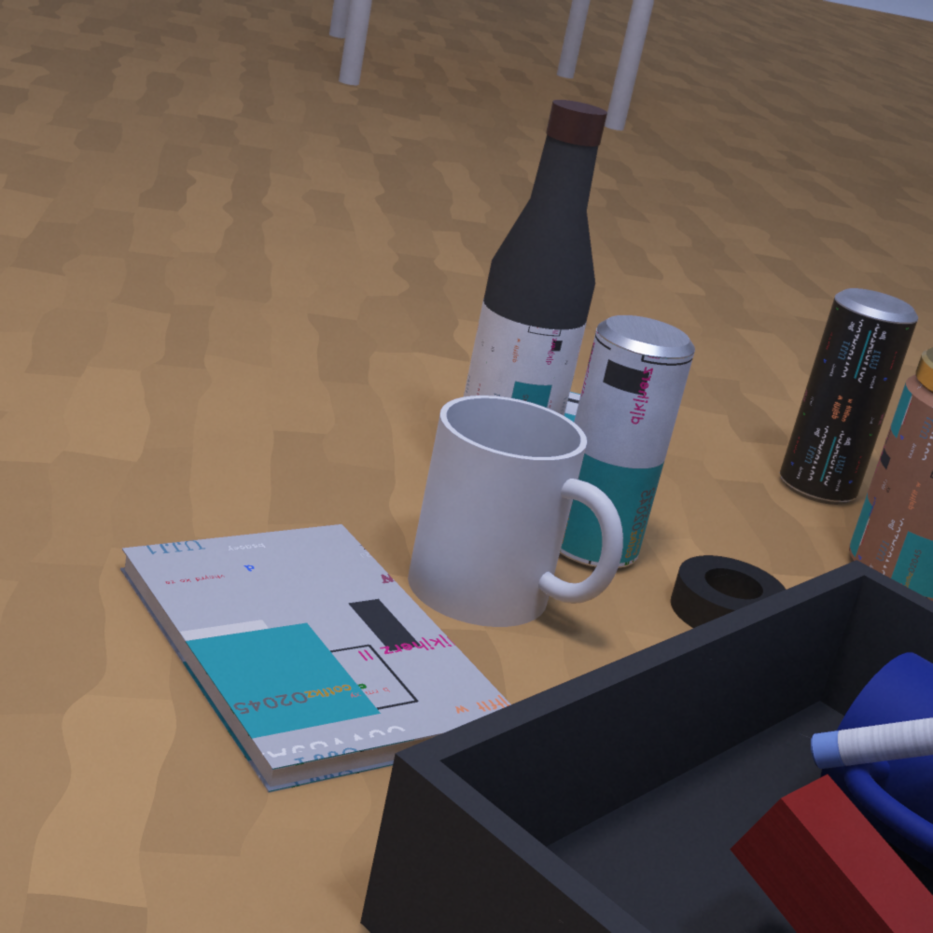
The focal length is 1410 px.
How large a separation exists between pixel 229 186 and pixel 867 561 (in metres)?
0.765

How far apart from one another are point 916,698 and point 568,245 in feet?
1.033

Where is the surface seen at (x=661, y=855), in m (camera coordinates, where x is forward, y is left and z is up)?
(0.565, -0.078, -0.156)

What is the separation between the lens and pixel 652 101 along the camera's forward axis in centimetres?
228.3

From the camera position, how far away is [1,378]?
2.821 ft

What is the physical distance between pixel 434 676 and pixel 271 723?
0.280ft

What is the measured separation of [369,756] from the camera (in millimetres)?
582

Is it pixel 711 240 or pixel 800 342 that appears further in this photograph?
pixel 711 240

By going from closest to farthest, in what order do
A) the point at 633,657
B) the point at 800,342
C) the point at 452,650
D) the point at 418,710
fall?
the point at 633,657 < the point at 418,710 < the point at 452,650 < the point at 800,342

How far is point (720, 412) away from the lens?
104.3cm

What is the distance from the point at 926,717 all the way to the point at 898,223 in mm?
1328

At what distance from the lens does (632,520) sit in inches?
30.22

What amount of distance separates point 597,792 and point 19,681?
0.245 meters

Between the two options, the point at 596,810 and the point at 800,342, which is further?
the point at 800,342

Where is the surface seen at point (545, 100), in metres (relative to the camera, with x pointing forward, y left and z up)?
(2.101, -0.117, 0.545)

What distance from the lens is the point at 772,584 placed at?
764mm

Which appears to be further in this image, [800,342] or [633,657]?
[800,342]

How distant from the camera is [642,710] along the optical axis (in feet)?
1.850

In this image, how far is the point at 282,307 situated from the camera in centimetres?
106.9

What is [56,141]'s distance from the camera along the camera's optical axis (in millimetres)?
1374

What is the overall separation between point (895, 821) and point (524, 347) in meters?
0.347

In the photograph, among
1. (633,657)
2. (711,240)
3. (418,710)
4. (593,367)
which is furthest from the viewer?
(711,240)

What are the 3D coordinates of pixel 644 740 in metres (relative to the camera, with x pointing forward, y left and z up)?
(0.577, -0.073, -0.112)
